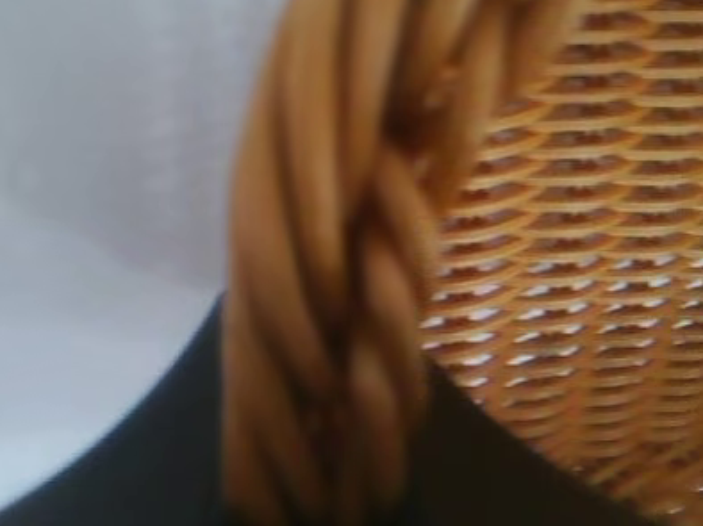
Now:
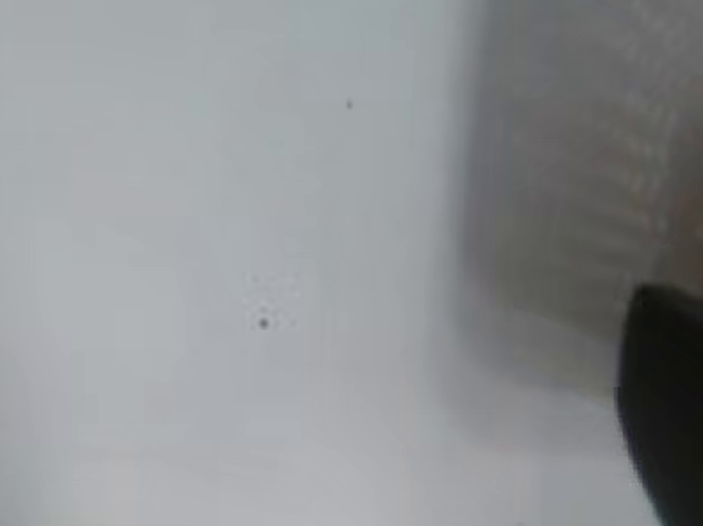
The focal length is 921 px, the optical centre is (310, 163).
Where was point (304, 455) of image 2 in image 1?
out of view
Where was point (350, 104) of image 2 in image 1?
out of view
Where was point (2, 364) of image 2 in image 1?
out of view
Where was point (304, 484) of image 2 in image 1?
out of view
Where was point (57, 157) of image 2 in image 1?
out of view
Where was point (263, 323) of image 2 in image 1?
out of view
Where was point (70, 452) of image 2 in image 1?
out of view
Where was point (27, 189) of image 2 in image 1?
out of view
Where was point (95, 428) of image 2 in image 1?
out of view
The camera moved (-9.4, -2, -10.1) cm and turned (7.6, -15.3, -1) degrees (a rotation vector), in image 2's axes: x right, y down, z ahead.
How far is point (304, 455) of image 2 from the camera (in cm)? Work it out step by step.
Same point in image 1: out of view, so can't triangulate
Depth by eye ≈ 31.3 cm
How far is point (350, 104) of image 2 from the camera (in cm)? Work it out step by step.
Same point in image 1: out of view, so can't triangulate
Depth by eye ≈ 28.3 cm
